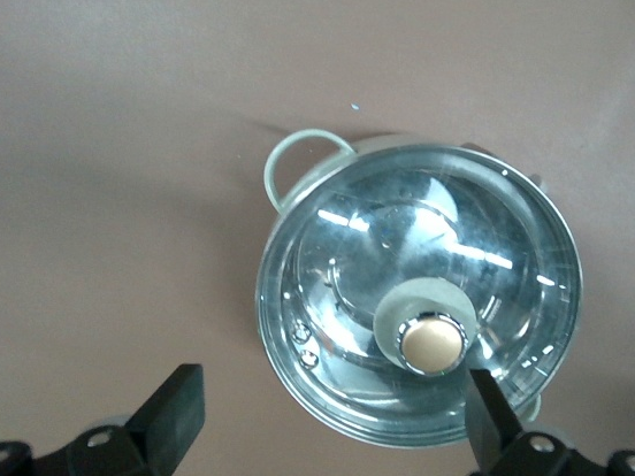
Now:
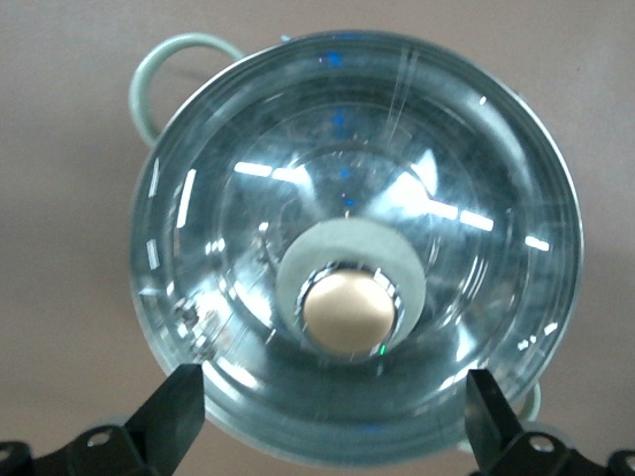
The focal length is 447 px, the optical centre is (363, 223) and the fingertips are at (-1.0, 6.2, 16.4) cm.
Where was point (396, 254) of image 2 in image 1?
[459, 304]
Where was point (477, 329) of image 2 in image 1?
[494, 348]
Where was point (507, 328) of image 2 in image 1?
[520, 351]
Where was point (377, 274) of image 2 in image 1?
[448, 318]
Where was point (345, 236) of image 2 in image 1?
[424, 290]
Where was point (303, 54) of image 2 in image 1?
[380, 156]
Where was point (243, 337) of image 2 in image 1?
[327, 349]
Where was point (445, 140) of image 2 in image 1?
[474, 199]
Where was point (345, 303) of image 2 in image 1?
[431, 340]
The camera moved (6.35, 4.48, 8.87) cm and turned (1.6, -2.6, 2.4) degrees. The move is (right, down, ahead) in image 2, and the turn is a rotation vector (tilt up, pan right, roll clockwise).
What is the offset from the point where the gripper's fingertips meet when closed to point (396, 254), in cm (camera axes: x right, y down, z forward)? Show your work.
Match in image 1: (459, 304)
Lens distortion: small
Without the rotation = (459, 304) rotated by (-1.6, 2.6, -2.4) degrees = (485, 313)
Disparity in x = 485 - 396 = 89 px
Pixels from centre = 485 - 363 = 122 px
Depth = (focal length * move right - pixels from centre * move ahead) / disparity = (447 * 6.35 - 122 * 8.87) / 89 = (2838.45 - 1082.14) / 89 = 1756.31 / 89 = 19.7 cm
Right of the camera = (x - centre x) * depth / focal length = (396 - 363) * 19.7 / 447 = 1.5 cm
Down from the camera = (y - centre y) * depth / focal length = (254 - 223) * 19.7 / 447 = 1.4 cm
From the fingertips = (right, down, depth) - fingertips = (1.5, 1.4, 19.7) - (-1.0, 6.2, 16.4) = (2.5, -4.8, 3.3) cm
Would closing now pinch that exact spot? no
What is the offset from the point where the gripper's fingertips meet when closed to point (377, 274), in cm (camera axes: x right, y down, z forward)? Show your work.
Match in image 1: (448, 318)
Lens distortion: small
Without the rotation = (448, 318) rotated by (-1.6, 2.6, -2.4) degrees = (474, 328)
Disparity in x = 474 - 377 = 97 px
Pixels from centre = 474 - 363 = 111 px
Depth = (focal length * move right - pixels from centre * move ahead) / disparity = (447 * 6.35 - 111 * 8.87) / 97 = (2838.45 - 984.57) / 97 = 1853.88 / 97 = 19.1 cm
Right of the camera = (x - centre x) * depth / focal length = (377 - 363) * 19.1 / 447 = 0.6 cm
Down from the camera = (y - centre y) * depth / focal length = (274 - 223) * 19.1 / 447 = 2.2 cm
From the fingertips = (right, down, depth) - fingertips = (0.6, 2.2, 19.1) - (-1.0, 6.2, 16.4) = (1.6, -4.0, 2.7) cm
Would closing now pinch that exact spot? no
